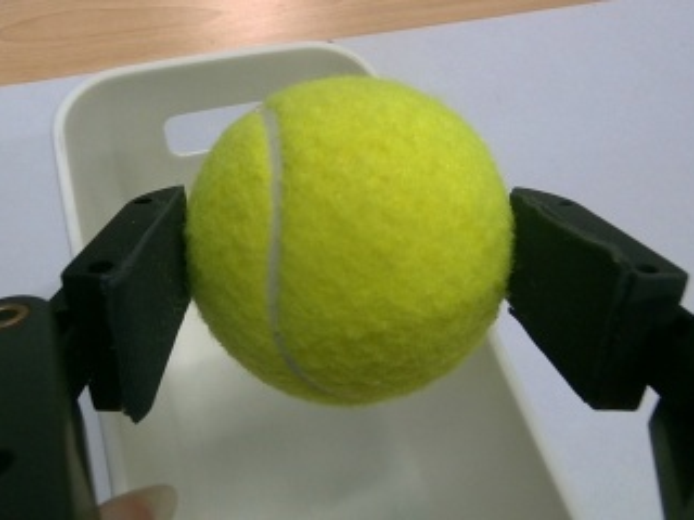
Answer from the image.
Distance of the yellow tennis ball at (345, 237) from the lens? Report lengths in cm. 8.1 centimeters
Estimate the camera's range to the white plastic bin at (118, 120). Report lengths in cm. 15.8 centimeters
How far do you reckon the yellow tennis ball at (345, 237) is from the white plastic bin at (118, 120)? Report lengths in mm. 119 millimeters
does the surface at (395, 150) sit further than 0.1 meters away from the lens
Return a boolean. False
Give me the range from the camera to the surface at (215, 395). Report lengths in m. 0.198 meters
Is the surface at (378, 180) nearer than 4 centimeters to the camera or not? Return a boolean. False
